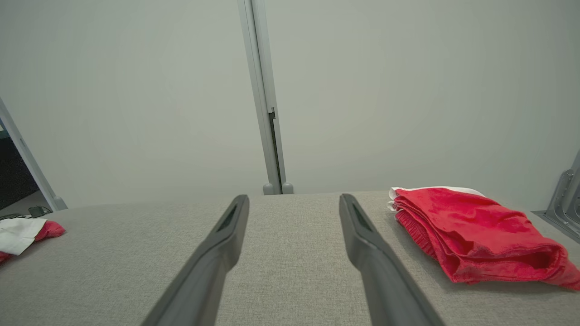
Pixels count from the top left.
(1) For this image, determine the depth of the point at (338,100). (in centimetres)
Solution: 64.8 centimetres.
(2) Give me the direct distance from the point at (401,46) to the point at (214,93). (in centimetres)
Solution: 54.3 centimetres.
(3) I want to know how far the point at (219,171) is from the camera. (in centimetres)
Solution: 79.2 centimetres.
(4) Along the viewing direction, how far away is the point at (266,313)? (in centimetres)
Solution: 21.5 centimetres.
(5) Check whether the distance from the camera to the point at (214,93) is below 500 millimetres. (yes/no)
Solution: No.
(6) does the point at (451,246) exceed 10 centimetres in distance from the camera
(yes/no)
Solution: Yes.
